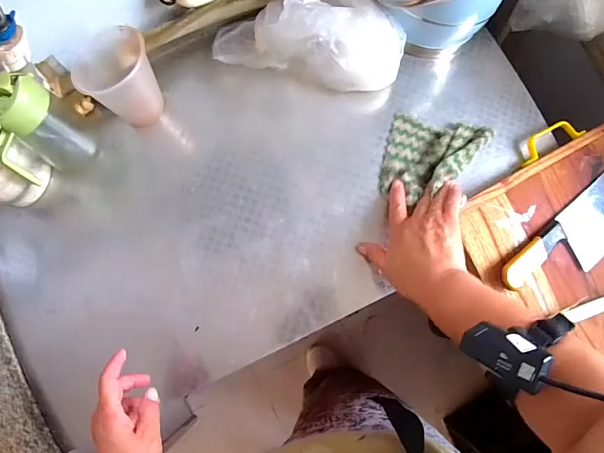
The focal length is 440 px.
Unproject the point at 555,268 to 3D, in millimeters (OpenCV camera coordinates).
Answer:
(316, 44, 479)

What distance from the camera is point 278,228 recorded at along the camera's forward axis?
1.662ft

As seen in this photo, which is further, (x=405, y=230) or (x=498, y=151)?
(x=498, y=151)

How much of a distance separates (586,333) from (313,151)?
428mm

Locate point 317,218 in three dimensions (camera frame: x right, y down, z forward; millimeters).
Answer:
(18, -9, 508)

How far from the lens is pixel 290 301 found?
1.617 ft

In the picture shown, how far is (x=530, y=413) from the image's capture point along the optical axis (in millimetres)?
302

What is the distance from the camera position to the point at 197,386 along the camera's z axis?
0.49 metres

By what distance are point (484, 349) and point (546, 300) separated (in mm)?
247

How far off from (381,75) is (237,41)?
0.621ft

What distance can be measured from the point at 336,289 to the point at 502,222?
216 mm

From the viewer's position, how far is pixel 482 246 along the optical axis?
18.87 inches

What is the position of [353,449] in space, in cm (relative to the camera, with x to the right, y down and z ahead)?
(4.4, 20.1, 35.5)

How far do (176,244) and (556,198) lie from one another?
47.5 centimetres

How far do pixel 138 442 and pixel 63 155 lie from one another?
0.39 m

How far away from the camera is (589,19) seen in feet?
1.46

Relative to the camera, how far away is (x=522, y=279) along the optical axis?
1.508 feet

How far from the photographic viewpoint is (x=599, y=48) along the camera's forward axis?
0.56 m

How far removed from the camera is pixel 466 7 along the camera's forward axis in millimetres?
452
